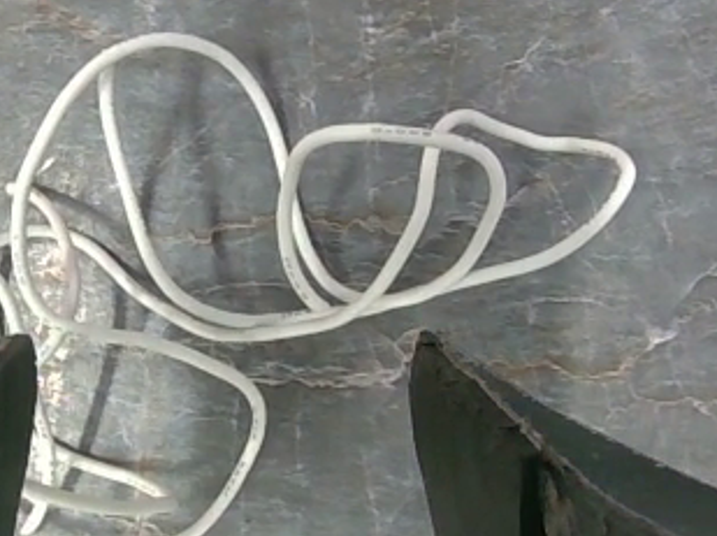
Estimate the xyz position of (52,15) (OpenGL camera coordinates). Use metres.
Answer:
(-0.064, 0.053, -0.183)

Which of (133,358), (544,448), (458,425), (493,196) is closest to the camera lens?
(544,448)

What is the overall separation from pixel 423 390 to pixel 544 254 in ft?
0.162

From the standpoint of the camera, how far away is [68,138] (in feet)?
0.607

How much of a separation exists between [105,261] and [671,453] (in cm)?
11.9

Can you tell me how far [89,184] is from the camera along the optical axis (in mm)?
186

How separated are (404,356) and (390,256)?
0.027m

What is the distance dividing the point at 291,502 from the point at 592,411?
6.3 cm

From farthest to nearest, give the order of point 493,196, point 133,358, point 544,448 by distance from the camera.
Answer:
point 133,358 > point 493,196 > point 544,448

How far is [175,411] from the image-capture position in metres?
0.188

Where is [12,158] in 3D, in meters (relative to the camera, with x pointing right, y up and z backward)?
(-0.074, 0.023, -0.186)

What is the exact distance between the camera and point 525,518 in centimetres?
9.7

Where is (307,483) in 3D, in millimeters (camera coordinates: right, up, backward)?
(-11, -44, -188)

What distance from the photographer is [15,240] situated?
0.572 feet

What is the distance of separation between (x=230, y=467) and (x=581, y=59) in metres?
0.108

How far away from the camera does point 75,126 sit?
185mm

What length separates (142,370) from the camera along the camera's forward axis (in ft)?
0.616

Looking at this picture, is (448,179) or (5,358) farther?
(448,179)

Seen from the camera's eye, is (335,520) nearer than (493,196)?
No

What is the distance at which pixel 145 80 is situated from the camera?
0.184 meters

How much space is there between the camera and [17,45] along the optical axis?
184 millimetres

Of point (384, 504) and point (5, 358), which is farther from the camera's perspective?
point (384, 504)

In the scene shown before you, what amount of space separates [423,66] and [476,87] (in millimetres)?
11
